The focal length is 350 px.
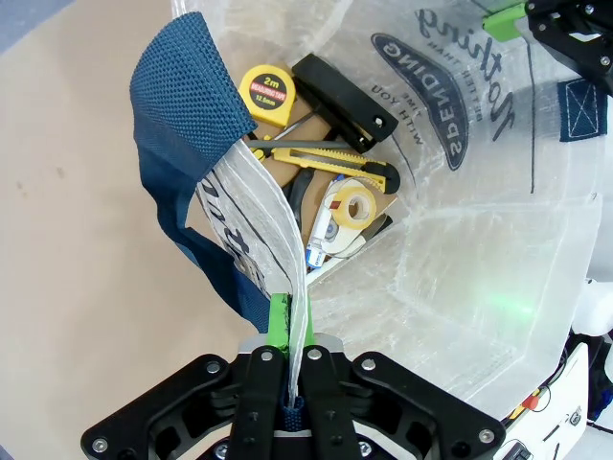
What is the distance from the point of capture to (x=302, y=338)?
0.382 ft

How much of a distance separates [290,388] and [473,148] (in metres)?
0.25

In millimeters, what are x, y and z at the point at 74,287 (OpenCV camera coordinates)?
(-262, 60, 328)

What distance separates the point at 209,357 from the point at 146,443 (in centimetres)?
4.0

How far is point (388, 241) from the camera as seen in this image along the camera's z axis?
426 millimetres

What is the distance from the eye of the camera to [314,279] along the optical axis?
41.2 cm

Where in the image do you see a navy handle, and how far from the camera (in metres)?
[181,106], 0.108 metres

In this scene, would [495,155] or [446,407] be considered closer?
[446,407]

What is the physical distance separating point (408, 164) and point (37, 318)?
48.7 cm

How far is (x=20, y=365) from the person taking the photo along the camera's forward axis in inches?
12.18

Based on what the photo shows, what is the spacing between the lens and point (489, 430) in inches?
2.87

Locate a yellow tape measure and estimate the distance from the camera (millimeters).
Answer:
(265, 87), 359 millimeters

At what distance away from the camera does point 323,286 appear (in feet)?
1.35

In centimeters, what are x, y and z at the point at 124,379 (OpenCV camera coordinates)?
(-21.8, 17.5, 35.3)

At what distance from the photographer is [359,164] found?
16.06 inches

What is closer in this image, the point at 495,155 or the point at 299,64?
the point at 495,155

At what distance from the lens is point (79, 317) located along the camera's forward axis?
33.2cm

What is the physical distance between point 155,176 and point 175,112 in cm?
6.6

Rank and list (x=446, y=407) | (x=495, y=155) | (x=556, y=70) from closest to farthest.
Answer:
(x=446, y=407) → (x=556, y=70) → (x=495, y=155)
